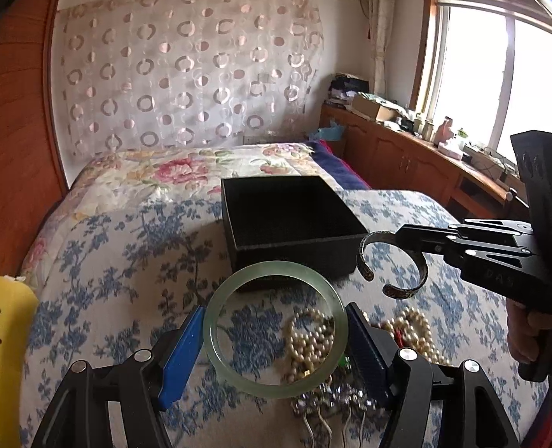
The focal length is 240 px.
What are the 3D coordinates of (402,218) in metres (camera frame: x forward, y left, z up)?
(0.360, -0.211, 0.013)

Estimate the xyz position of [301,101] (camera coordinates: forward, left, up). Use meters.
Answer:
(2.012, -0.230, 1.144)

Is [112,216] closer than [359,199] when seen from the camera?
Yes

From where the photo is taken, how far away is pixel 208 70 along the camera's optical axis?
1.60 m

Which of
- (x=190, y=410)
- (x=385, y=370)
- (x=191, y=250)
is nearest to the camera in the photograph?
(x=385, y=370)

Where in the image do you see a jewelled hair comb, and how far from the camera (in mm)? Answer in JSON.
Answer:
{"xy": [336, 396], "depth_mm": 138}

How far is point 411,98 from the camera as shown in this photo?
5.188 ft

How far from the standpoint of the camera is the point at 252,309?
0.661ft

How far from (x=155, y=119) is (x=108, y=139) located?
450 mm

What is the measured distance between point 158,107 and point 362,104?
1.64 metres

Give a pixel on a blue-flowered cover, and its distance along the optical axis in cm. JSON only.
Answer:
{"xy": [112, 262], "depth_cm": 22.4}

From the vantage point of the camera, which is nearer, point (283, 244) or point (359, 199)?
point (283, 244)

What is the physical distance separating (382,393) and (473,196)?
1.40 m

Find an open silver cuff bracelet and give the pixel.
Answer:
[390,265]

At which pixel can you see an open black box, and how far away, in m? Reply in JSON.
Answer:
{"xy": [291, 223], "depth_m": 0.305}

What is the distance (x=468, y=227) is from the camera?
0.495 ft

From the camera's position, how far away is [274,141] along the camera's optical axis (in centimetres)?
215.9

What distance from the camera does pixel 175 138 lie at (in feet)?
6.04

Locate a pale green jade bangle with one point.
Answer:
(276, 327)

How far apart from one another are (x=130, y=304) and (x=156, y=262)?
59 mm

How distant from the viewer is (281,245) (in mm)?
188

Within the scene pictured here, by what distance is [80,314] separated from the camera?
16.2cm
